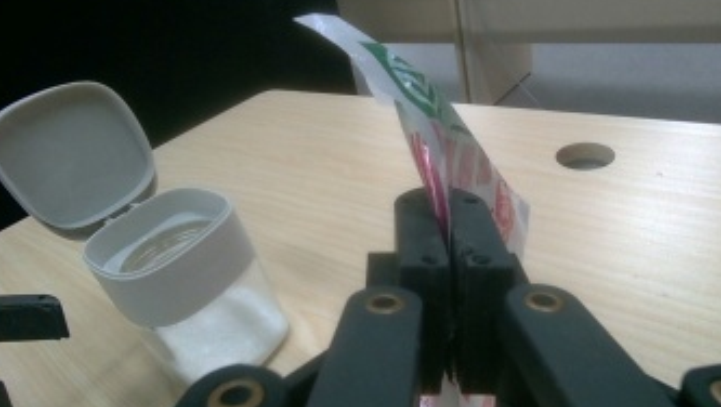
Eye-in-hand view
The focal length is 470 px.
depth from camera for the surface at (256, 27)
Report lengths in meters. Reply in plain English.
Estimated at 1.376 m.

Estimate, in the real 3D scene, the distance from the surface at (453, 169) to the surface at (68, 232). Report lengths in meters. Reply in plain English.
Around 0.250 m, point to point.

Check whether the distance from the camera to the surface at (453, 169) exceeds 0.3 m. Reply YES or NO.
NO

So is the surface at (384, 143) further from the camera than 0.2 m, would you say? Reply YES or NO.
YES

In this picture, how far from the camera is the surface at (68, 232)? Report lengths in meters. Reply in plain English.
Roughly 0.276 m from the viewpoint.

